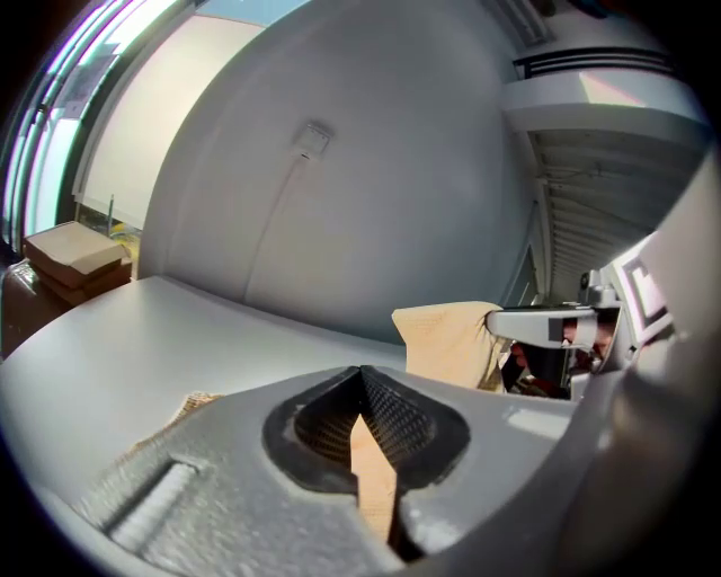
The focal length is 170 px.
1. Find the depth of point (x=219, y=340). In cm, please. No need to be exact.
27 cm
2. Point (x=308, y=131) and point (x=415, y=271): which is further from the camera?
point (x=415, y=271)
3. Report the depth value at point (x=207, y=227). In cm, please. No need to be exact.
36 cm
